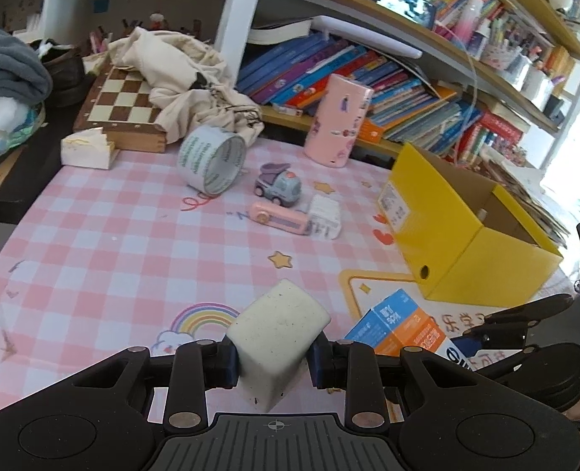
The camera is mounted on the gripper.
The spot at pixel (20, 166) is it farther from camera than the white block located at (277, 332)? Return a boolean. true
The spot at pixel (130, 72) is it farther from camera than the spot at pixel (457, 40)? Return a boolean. false
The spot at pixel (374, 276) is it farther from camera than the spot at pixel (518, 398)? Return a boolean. true
